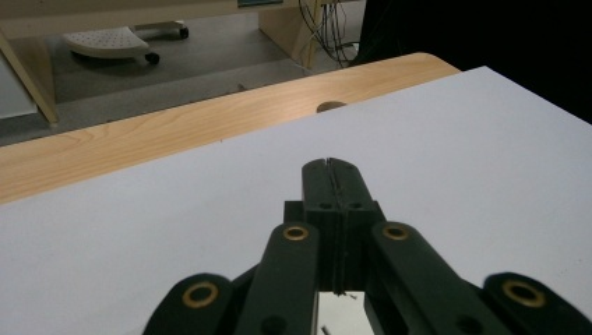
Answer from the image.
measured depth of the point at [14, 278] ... 0.183 meters.
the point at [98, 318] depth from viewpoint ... 0.171 meters.
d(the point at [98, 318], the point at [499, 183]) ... 0.322 meters.
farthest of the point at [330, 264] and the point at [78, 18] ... The point at [78, 18].
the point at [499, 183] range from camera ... 0.273 meters.
